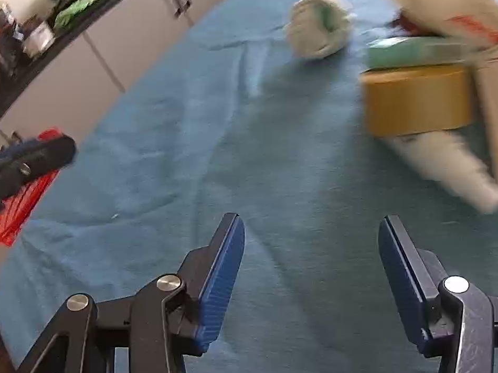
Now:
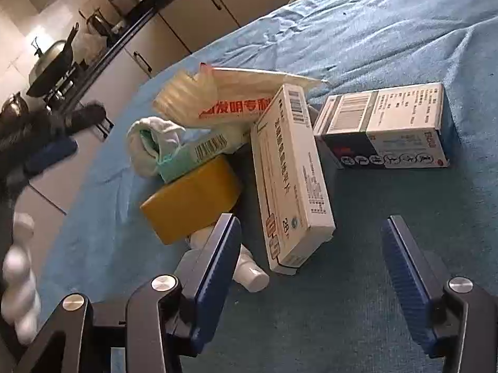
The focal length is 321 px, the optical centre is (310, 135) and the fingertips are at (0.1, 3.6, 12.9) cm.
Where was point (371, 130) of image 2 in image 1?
out of view
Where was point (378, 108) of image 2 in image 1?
out of view
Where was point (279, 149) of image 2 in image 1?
out of view
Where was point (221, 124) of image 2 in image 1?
[462, 35]
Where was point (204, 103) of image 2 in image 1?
[461, 8]
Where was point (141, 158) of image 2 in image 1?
[307, 34]
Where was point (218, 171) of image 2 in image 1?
[458, 80]
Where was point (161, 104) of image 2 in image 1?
out of view
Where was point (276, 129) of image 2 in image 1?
out of view
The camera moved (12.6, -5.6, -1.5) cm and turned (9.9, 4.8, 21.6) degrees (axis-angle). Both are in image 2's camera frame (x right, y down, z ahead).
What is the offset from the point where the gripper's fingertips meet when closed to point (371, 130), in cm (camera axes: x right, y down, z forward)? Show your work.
Same point in image 1: out of view, so can't triangulate
Depth ≈ 17.2 cm
Right of the camera = (x - centre x) * depth / focal length = (371 - 310) * 17.2 / 321 = 3.3 cm
Down from the camera = (y - centre y) * depth / focal length = (130 - 135) * 17.2 / 321 = -0.3 cm
Offset = (right, down, depth) - fingertips = (3.3, -0.3, 17.2) - (0.1, 3.6, 12.9) = (3.2, -3.9, 4.3) cm
Between the fingers? no
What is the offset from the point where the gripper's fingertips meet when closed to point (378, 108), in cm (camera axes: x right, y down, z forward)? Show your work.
Same point in image 1: out of view, so can't triangulate
Depth ≈ 18.1 cm
Right of the camera = (x - centre x) * depth / focal length = (378 - 310) * 18.1 / 321 = 3.8 cm
Down from the camera = (y - centre y) * depth / focal length = (108 - 135) * 18.1 / 321 = -1.5 cm
Offset = (right, down, depth) - fingertips = (3.8, -1.5, 18.1) - (0.1, 3.6, 12.9) = (3.7, -5.1, 5.2) cm
Between the fingers? no
